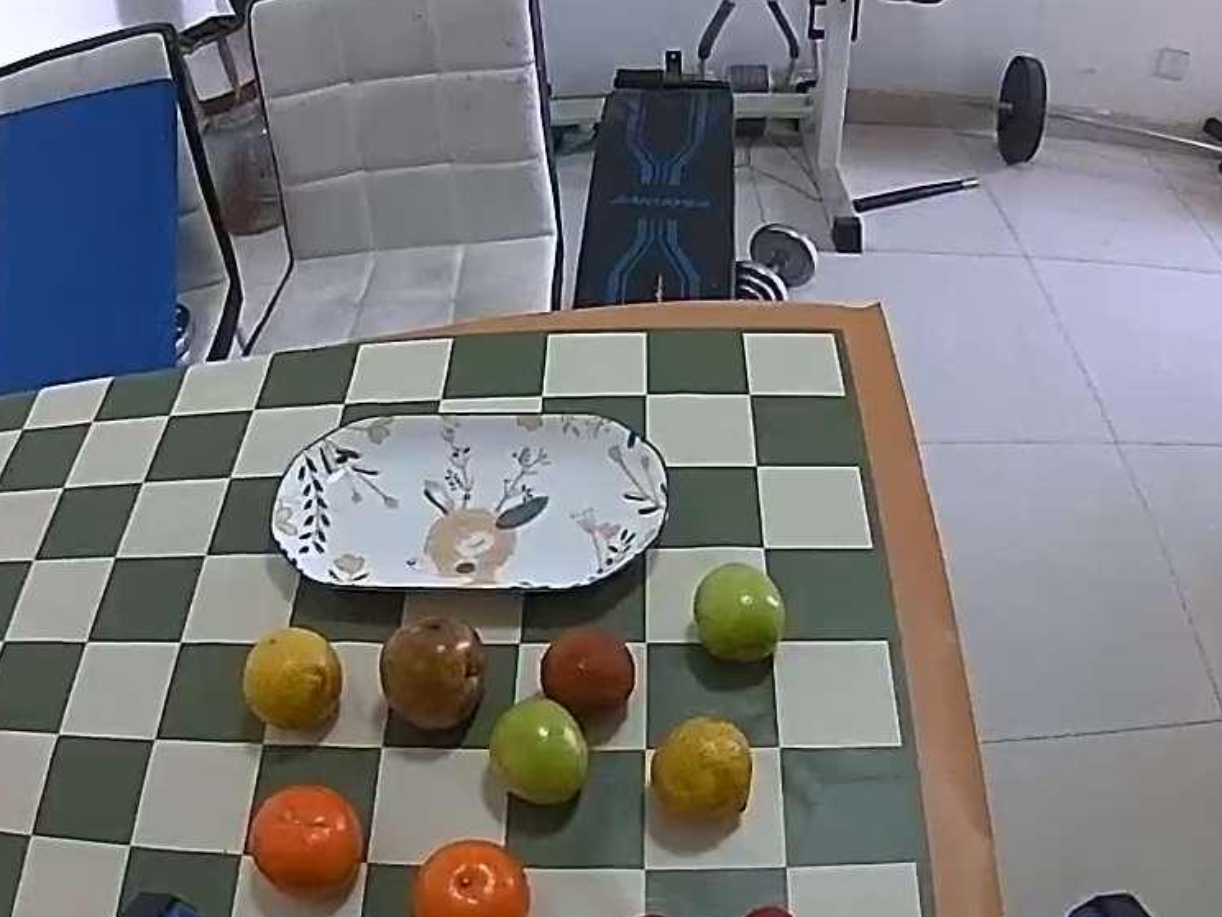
Question: What length does the plate located at (390, 500) have?
Answer: 28.0 centimeters.

Question: Depth to the green apple located at (536, 745), please.
Answer: 56.2 centimeters.

Question: Taking depth into account, what's the distance between the green apple located at (536, 745) and the plate located at (390, 500)?
Answer: 24.8 centimeters.

Question: What's the camera depth reading for the plate located at (390, 500)?
Answer: 71.4 centimeters.

